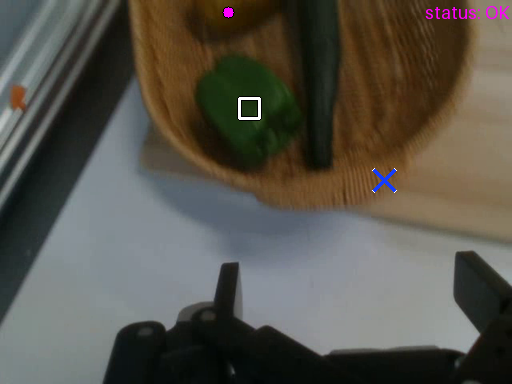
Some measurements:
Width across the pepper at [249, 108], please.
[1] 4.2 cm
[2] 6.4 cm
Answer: 2
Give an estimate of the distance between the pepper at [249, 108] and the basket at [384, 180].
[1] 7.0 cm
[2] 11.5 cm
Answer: 2
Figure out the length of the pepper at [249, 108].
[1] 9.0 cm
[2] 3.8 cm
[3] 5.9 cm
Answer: 1
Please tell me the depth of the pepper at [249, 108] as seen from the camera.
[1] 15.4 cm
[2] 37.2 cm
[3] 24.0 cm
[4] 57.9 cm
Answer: 2
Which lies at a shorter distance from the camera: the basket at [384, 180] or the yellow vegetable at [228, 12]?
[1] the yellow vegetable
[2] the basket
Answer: 2
